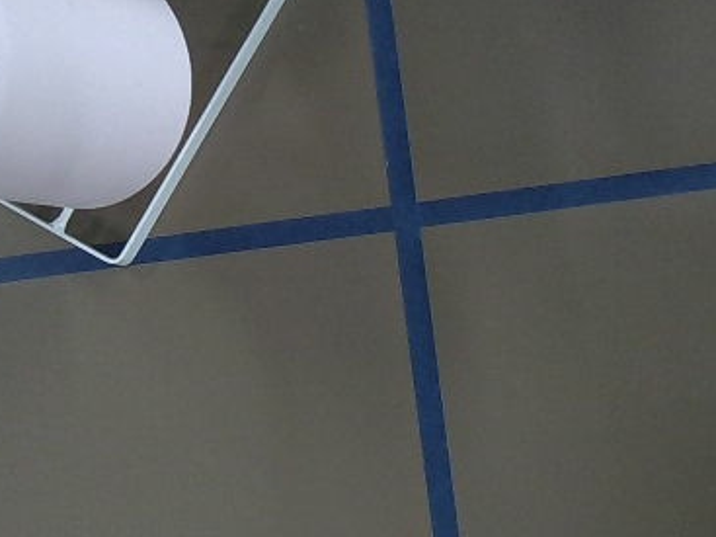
range to point (x=281, y=45):
14.1 inches.
depth to point (x=477, y=479):
13.7 inches.
point (x=453, y=125) z-depth:
14.0 inches.
point (x=270, y=379) camera depth:
13.8 inches.
